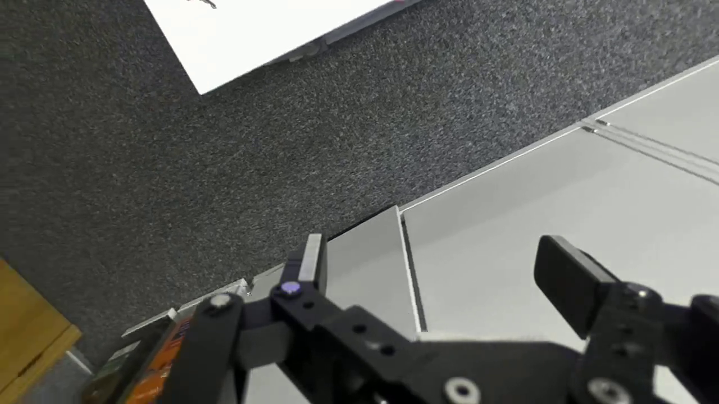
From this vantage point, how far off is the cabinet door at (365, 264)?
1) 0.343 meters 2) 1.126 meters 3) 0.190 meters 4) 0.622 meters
2
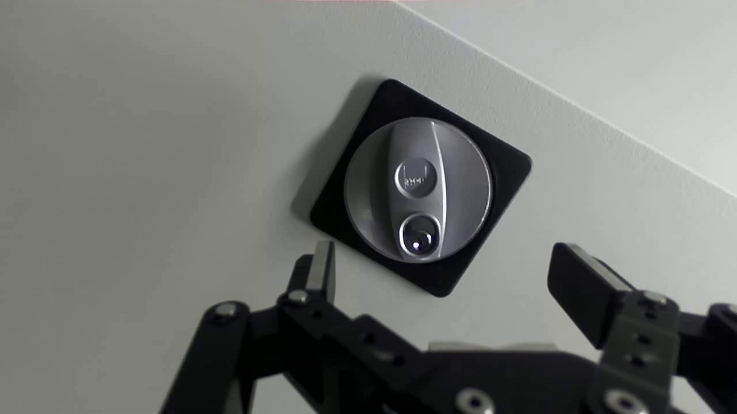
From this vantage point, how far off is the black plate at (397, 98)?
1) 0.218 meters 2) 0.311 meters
1
